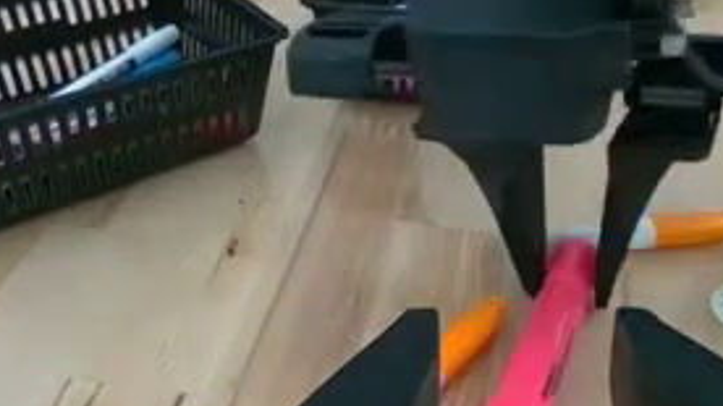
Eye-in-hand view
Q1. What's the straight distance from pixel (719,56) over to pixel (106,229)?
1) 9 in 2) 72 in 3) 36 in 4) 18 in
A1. 1

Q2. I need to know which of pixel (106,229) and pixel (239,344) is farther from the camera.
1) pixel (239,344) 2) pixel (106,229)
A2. 2

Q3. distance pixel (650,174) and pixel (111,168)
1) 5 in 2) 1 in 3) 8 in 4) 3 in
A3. 3

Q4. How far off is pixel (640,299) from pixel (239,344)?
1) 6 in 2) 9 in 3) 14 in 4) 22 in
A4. 1

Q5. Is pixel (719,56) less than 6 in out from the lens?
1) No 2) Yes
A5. 1

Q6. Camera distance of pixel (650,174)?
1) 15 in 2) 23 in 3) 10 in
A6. 3

